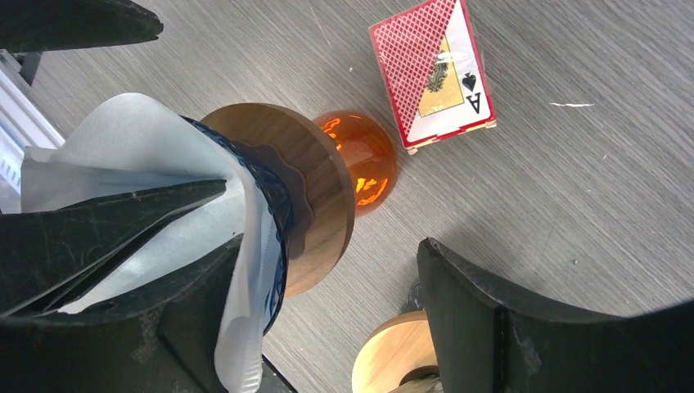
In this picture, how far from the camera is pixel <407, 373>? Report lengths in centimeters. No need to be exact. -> 22 cm
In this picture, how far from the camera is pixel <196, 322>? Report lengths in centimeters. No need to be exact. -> 9 cm
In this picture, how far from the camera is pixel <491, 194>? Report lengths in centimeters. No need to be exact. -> 27 cm
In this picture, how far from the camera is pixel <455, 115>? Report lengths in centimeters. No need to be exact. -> 24 cm
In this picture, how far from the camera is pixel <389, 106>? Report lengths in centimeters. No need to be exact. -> 28 cm
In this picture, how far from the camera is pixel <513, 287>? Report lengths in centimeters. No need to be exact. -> 9 cm
